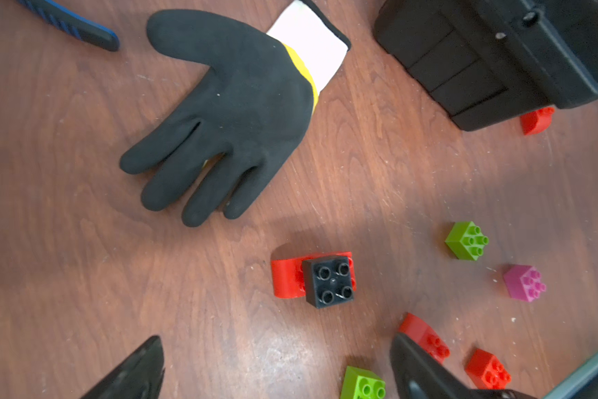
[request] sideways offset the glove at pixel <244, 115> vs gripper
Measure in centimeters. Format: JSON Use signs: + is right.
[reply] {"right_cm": -3.2}
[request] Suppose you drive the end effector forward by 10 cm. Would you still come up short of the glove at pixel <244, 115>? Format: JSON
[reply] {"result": true}
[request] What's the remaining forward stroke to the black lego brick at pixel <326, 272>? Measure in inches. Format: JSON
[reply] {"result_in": 2.8}
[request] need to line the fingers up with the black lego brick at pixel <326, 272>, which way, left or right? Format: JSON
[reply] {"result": "right"}
